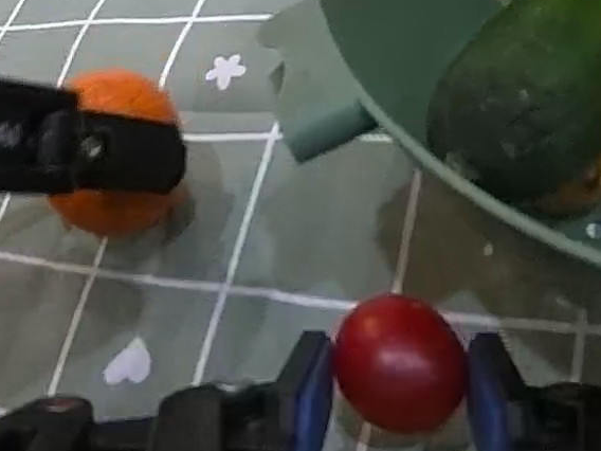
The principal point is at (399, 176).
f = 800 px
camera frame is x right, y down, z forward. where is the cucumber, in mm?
32, -20, 134

